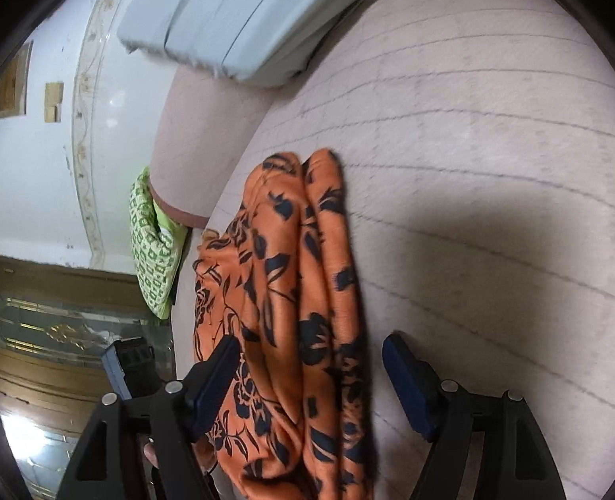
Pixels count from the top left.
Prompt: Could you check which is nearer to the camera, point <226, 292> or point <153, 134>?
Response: Point <226, 292>

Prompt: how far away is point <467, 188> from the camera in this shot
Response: 90 millimeters

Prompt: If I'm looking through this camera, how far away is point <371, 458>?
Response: 98 millimeters

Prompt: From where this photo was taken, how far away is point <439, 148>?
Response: 103 millimeters

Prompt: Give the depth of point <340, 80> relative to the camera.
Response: 184 millimeters

